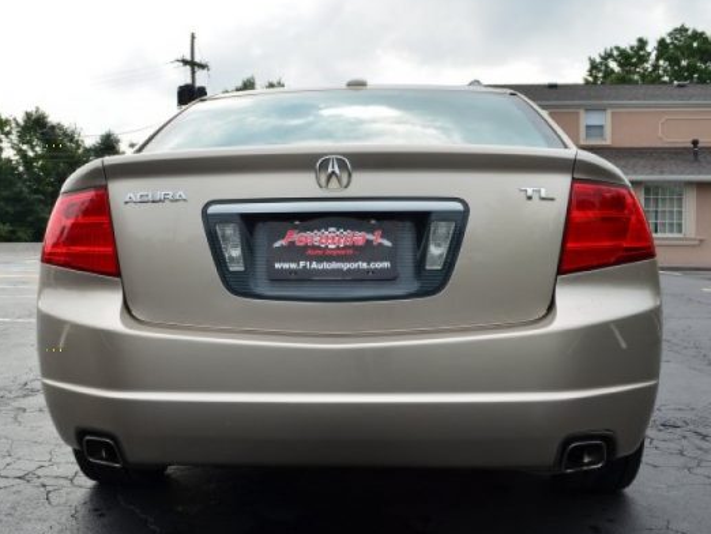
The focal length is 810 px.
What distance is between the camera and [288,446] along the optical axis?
2.28m

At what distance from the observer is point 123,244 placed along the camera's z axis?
2.43m

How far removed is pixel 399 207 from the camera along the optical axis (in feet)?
7.73

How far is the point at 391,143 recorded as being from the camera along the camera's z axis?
2622 mm

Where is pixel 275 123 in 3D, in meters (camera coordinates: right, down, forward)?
(-0.31, -0.56, 3.16)

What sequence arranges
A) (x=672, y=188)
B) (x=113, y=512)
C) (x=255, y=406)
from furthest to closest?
(x=672, y=188) > (x=113, y=512) > (x=255, y=406)

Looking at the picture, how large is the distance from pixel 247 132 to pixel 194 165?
0.71 metres

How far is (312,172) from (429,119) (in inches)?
36.0

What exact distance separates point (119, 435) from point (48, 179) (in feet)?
249

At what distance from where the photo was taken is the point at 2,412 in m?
4.77

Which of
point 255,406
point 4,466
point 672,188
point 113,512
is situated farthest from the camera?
point 672,188

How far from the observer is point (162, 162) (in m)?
2.44

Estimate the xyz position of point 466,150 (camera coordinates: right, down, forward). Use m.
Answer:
(0.33, -0.34, 2.43)

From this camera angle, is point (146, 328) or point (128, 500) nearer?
point (146, 328)

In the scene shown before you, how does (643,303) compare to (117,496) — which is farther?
(117,496)

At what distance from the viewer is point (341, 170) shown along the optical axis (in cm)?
237

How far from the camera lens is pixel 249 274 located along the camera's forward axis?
2359mm

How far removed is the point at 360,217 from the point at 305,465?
2.42 feet

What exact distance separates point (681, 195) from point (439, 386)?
26.6m

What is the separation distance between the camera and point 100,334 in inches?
92.7

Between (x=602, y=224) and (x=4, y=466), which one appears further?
(x=4, y=466)

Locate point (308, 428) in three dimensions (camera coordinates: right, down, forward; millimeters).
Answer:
(-132, 450, 2251)

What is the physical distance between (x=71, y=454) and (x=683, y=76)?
56.3 m
